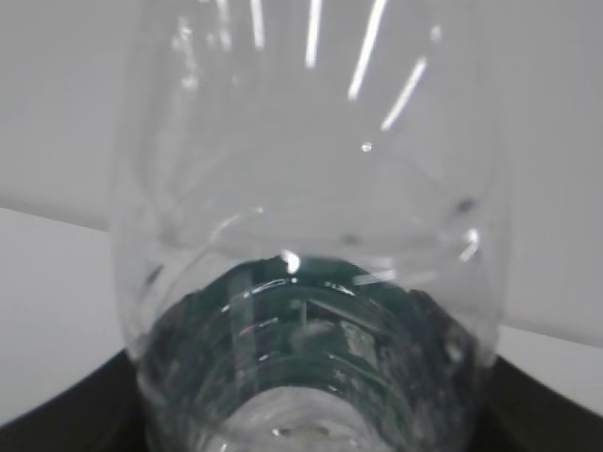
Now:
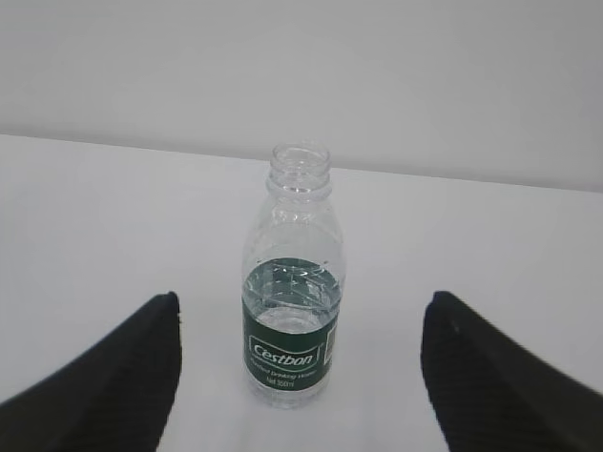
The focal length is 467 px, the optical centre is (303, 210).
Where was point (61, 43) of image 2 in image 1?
[37, 111]
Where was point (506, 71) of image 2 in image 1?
[543, 208]
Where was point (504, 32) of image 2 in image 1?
[546, 168]
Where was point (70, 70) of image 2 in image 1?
[43, 141]
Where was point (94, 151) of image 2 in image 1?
[55, 235]
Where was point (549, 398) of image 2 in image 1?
on the gripper
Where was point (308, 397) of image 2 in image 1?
out of view
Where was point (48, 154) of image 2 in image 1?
out of view
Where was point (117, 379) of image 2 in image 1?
on the gripper
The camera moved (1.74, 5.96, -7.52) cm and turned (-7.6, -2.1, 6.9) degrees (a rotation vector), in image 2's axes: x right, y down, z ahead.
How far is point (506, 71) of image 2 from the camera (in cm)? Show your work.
Same point in image 1: (543, 208)
Lens distortion: small
Corrected for the turn = (543, 208) rotated by (7.6, 2.1, -6.9) degrees = (563, 114)
Shift in x = 563 − 506 = 57 px
Pixels from centre = 563 − 303 = 260 px
Depth = (focal length × move right − pixels from centre × move ahead) / shift = (467 × 1.74 − 260 × (-7.52)) / 57 = (812.58 − (-1955.2)) / 57 = 2767.78 / 57 = 48.6 cm
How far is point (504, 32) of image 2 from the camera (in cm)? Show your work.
Same point in image 1: (546, 168)
Lens distortion: small
Corrected for the turn = (546, 168) rotated by (7.6, 2.1, -6.9) degrees = (564, 71)
Shift in x = 564 − 504 = 60 px
Pixels from centre = 564 − 303 = 261 px
Depth = (focal length × move right − pixels from centre × move ahead) / shift = (467 × 1.74 − 261 × (-7.52)) / 60 = (812.58 − (-1962.72)) / 60 = 2775.3 / 60 = 46.3 cm
